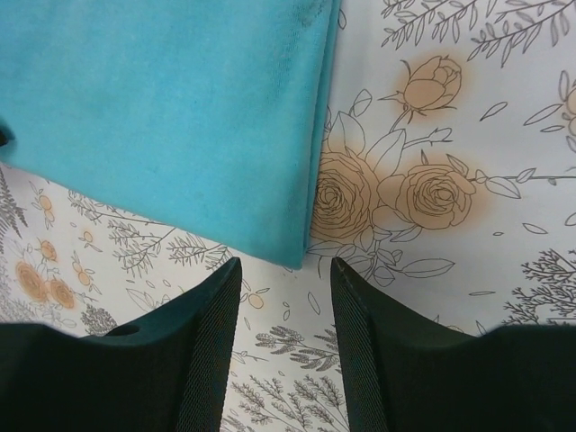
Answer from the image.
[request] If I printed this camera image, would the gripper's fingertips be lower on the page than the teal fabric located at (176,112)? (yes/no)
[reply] yes
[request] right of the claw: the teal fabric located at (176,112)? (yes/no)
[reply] no
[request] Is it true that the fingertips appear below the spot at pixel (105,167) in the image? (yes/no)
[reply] yes
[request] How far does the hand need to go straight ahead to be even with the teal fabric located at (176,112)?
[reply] approx. 0.057 metres
